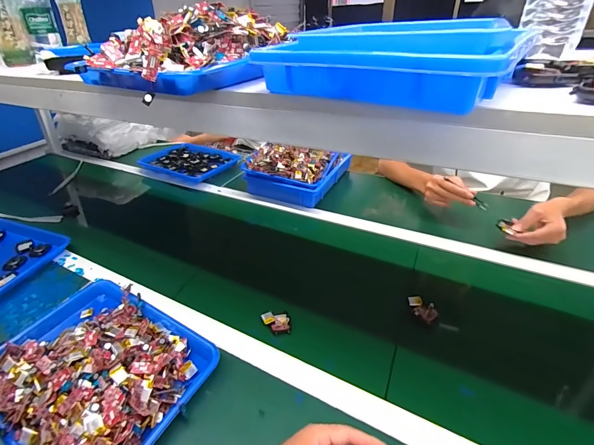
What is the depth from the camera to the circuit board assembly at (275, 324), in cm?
58.7
